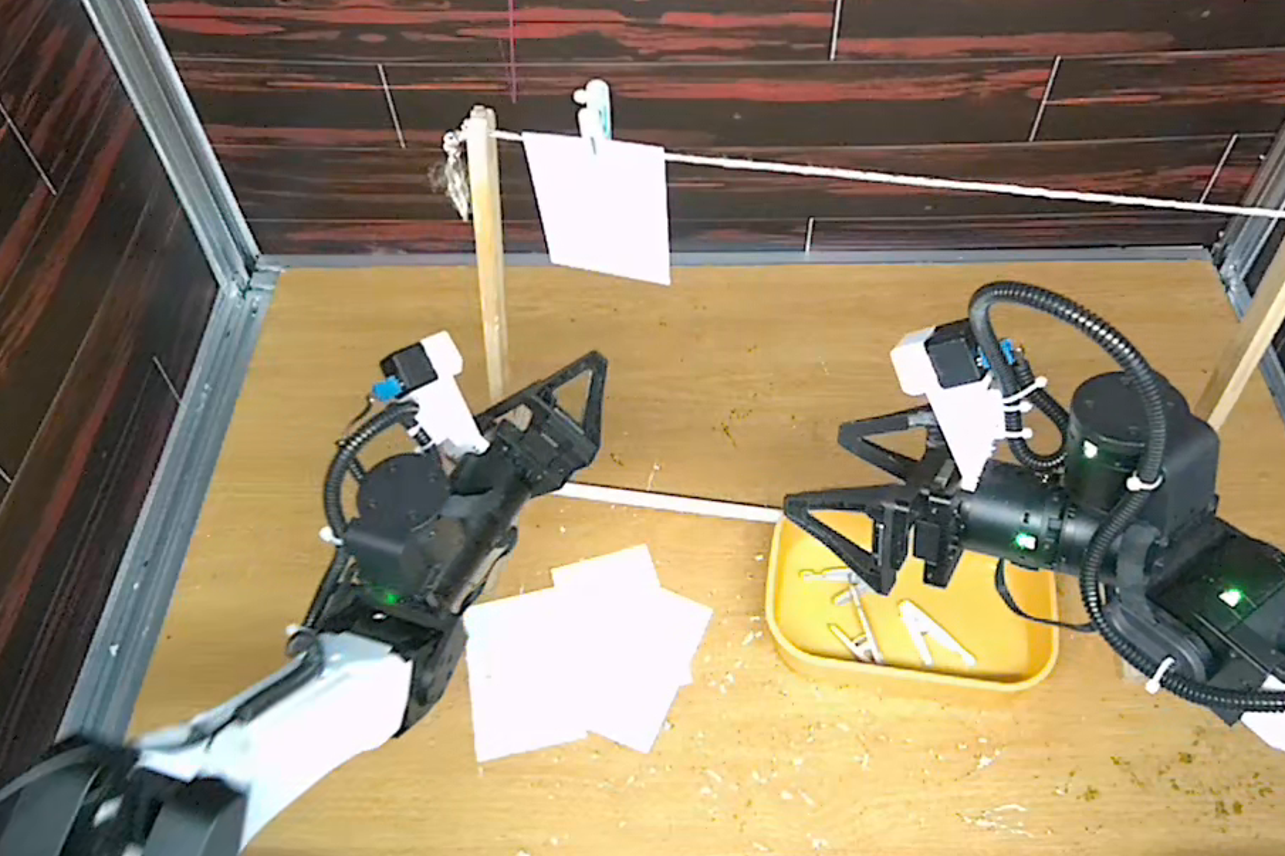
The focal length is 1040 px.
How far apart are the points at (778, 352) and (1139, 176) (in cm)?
45.2
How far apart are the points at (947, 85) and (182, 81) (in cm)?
78.2
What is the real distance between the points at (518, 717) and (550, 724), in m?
0.027
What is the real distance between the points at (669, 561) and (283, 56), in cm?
62.7
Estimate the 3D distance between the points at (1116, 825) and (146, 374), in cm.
100.5
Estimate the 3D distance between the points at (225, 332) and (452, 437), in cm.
61.5
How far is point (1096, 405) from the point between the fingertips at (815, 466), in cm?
19.1
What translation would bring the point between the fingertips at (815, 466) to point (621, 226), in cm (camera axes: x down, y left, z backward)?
-16.2, 12.9, -5.0
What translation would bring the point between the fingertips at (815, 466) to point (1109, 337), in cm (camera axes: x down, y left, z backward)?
-7.9, -10.0, 22.1
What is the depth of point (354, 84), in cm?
104.8
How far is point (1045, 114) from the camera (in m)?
1.091
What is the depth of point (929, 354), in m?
0.588
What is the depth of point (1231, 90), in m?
1.076
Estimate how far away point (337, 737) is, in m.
0.571
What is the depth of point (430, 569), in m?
0.668
